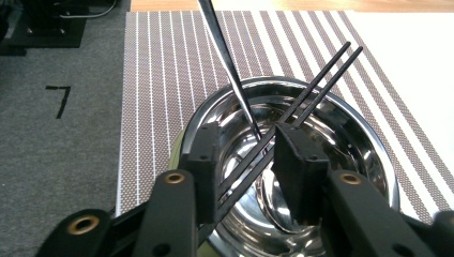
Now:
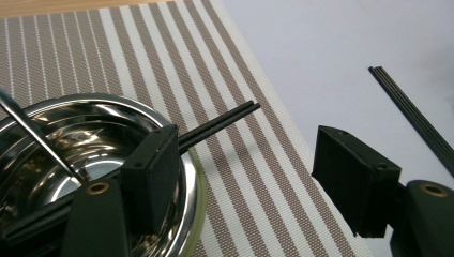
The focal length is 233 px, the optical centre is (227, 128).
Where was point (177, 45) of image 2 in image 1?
[320, 50]
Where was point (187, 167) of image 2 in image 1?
[384, 157]
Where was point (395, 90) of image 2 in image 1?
out of view
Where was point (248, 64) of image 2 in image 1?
[389, 78]
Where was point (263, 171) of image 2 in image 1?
[416, 183]
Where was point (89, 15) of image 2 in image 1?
[243, 15]
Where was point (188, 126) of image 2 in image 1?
hidden
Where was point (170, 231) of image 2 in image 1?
hidden
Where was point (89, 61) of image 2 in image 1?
[247, 53]
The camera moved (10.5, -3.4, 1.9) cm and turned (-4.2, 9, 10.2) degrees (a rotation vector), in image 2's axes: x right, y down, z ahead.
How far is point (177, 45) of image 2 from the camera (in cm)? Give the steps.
Same point in image 1: (320, 50)
Lens distortion: small
Corrected for the turn = (320, 50) rotated by (4.2, -9, -10.2) degrees = (266, 22)
Shift in x = 266 − 177 = 89 px
Pixels from centre = 266 − 227 = 39 px
Depth = (focal length × move right − pixels from centre × move ahead) ÷ shift = (233 × 10.5 − 39 × 1.9) ÷ 89 = (2446.5 − 74.1) ÷ 89 = 2372.4 ÷ 89 = 26.7 cm
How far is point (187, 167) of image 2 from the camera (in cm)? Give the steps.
Same point in image 1: (384, 157)
Lens distortion: small
Corrected for the turn = (384, 157) rotated by (4.2, -9, -10.2) degrees = (336, 115)
Shift in x = 336 − 187 = 149 px
Pixels from centre = 336 − 227 = 109 px
Depth = (focal length × move right − pixels from centre × move ahead) ÷ shift = (233 × 10.5 − 109 × 1.9) ÷ 149 = (2446.5 − 207.1) ÷ 149 = 2239.4 ÷ 149 = 15.0 cm
